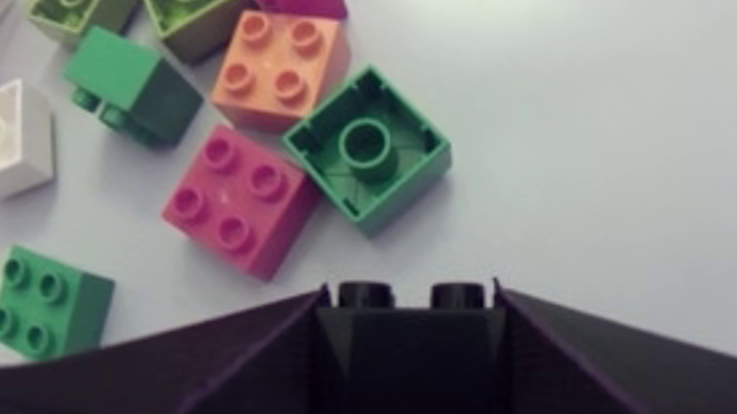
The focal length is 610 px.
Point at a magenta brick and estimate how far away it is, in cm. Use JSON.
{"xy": [241, 204], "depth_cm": 15.6}
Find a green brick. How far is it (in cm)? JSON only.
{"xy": [52, 303], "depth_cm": 15.0}
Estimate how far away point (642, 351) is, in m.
0.066
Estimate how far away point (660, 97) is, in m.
0.174
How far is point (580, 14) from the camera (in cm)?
18.6
